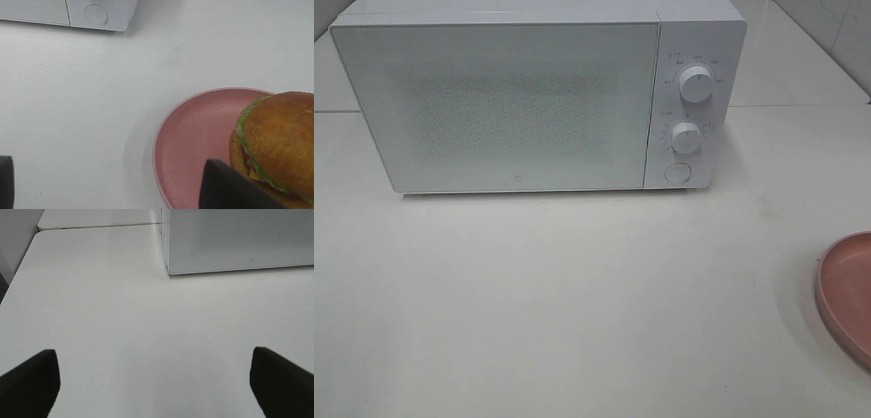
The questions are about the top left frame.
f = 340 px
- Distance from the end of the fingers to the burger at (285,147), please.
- 216 mm
